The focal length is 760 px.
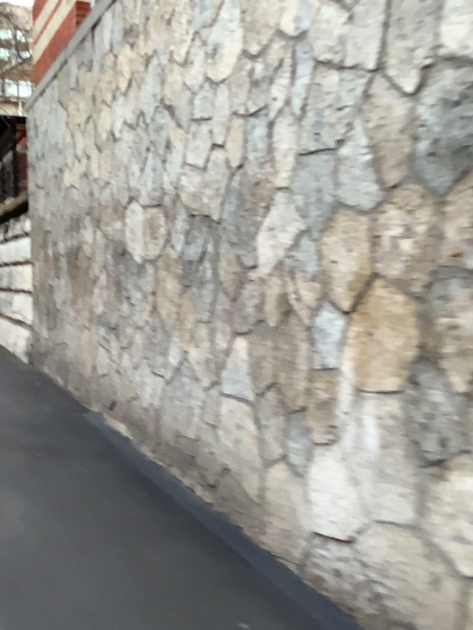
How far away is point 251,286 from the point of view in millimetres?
4005

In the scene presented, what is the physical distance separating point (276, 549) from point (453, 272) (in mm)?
1934

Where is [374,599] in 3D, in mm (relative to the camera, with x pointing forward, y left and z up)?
(3051, -552, -1145)

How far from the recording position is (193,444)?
194 inches

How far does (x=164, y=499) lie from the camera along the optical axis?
4785 mm

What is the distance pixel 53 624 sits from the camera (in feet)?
10.2

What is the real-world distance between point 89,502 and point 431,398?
2.68 meters

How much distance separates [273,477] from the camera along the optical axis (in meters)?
3.90

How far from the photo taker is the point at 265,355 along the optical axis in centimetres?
393

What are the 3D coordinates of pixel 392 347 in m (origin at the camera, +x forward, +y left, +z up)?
(2.94, -0.59, -0.13)

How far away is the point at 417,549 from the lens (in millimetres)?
2800

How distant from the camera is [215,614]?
3223 mm

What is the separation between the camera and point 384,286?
297 centimetres

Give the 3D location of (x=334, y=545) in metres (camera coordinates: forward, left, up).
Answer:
(3.35, -0.43, -1.02)
